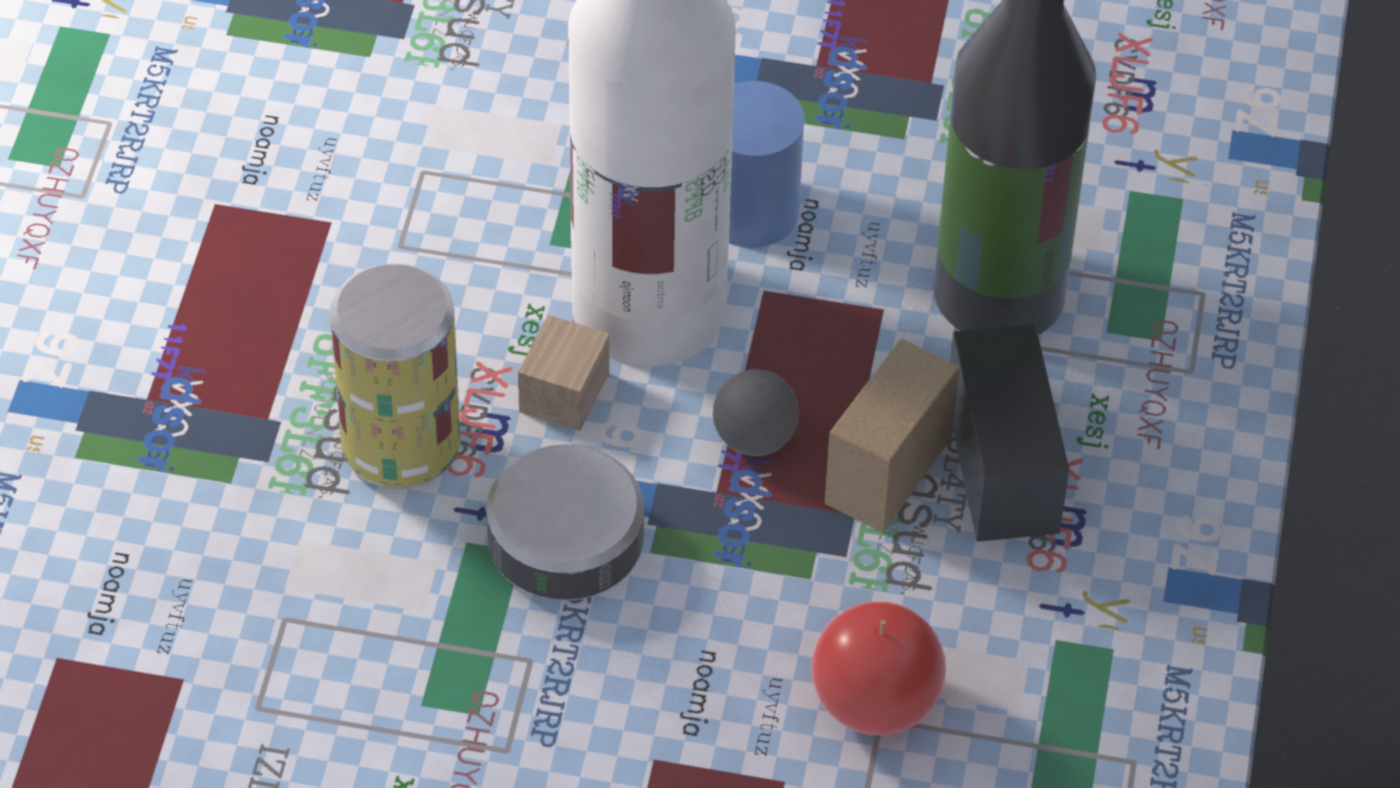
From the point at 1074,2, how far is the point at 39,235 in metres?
0.638

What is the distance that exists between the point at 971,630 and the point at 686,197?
0.914 ft

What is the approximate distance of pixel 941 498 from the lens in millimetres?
2229

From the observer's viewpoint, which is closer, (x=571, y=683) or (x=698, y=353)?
(x=571, y=683)

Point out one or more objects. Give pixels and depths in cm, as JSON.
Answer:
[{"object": "cylinder", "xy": [765, 164], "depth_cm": 228.0}, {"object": "ball", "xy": [755, 412], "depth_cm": 221.0}]

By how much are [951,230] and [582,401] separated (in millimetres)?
226

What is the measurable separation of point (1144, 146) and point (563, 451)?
425mm

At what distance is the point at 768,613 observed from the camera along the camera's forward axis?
7.153 feet

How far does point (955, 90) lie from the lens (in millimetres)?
2176

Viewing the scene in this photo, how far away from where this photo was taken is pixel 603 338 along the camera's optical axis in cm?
224.8

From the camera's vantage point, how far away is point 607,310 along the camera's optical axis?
2.253 m

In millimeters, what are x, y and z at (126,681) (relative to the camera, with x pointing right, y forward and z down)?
(-304, 2147, 152)

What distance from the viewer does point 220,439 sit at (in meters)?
2.246

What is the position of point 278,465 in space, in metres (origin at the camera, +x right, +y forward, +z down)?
(-0.233, 2.236, 0.039)

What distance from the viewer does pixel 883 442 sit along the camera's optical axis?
7.117 feet

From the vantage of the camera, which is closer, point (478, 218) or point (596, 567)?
point (596, 567)

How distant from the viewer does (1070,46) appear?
2140mm

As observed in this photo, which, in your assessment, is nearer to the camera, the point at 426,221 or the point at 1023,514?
the point at 1023,514
